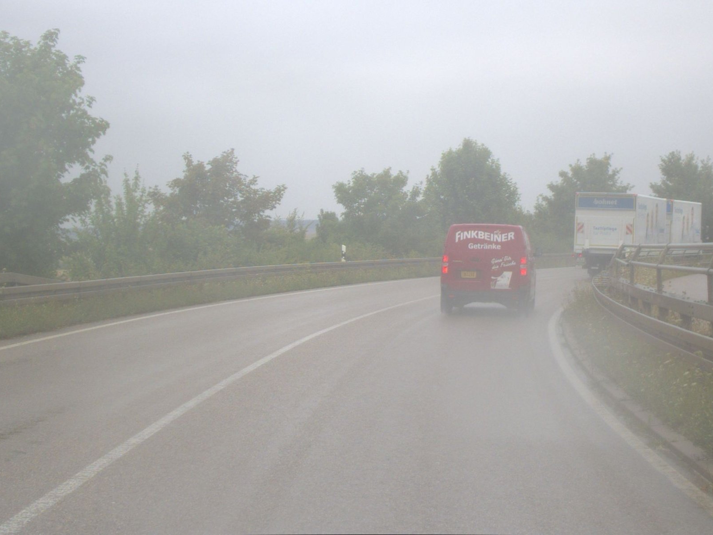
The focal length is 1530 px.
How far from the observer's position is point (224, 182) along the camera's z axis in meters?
50.2

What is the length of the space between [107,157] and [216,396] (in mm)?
19153

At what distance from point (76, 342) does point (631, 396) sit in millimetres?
9363

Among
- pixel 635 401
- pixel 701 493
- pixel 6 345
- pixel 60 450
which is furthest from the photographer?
pixel 6 345

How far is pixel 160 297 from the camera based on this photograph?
30391 millimetres

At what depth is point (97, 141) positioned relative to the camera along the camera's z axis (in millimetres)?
32727

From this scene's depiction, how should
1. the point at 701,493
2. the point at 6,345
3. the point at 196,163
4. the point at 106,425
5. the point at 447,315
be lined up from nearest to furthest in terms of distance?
1. the point at 701,493
2. the point at 106,425
3. the point at 6,345
4. the point at 447,315
5. the point at 196,163

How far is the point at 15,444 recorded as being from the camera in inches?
446

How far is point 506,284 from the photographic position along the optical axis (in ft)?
101

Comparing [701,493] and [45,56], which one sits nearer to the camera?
[701,493]

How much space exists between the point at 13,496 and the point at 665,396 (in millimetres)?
6201

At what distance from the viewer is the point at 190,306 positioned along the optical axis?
105 ft

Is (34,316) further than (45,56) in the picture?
No

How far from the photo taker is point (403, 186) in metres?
68.4

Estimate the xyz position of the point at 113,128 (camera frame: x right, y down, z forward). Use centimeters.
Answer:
(-524, -299, 3295)

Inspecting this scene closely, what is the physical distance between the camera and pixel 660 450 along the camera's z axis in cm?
1153

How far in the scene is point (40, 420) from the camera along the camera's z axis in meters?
12.8

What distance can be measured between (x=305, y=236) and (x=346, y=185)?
4.84 meters

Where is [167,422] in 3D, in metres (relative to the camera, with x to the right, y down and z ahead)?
(-1.52, 1.24, 12.29)

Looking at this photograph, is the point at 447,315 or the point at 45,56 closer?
the point at 447,315

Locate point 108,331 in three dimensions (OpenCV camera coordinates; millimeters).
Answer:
(-3830, 983, 23664)

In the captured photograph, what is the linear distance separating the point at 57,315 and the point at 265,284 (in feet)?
51.1

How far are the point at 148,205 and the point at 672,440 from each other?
35299mm
